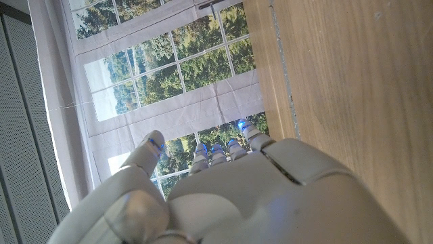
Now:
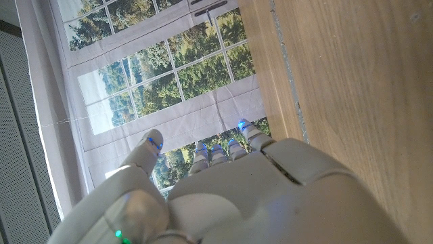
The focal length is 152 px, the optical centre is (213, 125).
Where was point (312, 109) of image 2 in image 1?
[302, 101]
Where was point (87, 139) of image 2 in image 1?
[92, 125]
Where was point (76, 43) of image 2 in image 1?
[83, 32]
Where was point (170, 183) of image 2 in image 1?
[169, 171]
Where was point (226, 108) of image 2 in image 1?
[226, 101]
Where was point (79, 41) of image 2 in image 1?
[86, 29]
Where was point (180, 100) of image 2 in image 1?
[181, 91]
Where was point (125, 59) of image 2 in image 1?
[130, 49]
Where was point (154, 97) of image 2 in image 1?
[157, 88]
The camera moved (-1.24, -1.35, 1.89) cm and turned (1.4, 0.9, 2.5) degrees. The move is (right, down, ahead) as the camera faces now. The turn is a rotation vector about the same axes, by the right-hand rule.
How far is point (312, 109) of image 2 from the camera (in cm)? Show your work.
Same point in image 1: (302, 101)
Lens distortion: small
Without the rotation = (302, 101) rotated by (-1.4, -0.9, -2.5) degrees = (297, 101)
Disparity in x = 297 - 312 = -15 px
Pixels from centre = 297 - 213 = 84 px
Depth = (focal length · move right - pixels from centre · move ahead) / disparity = (152 · (-1.24) - 84 · 1.89) / (-15) = (-188.48 - 158.76) / (-15) = -347.24 / (-15) = 23.1 cm
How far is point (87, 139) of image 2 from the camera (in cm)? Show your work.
Same point in image 1: (92, 125)
Lens distortion: small
Without the rotation = (92, 125) rotated by (-1.4, -0.9, -2.5) degrees = (88, 134)
Disparity in y = 134 - 139 = -5 px, too small to triangulate
Depth ≈ 61.0 cm
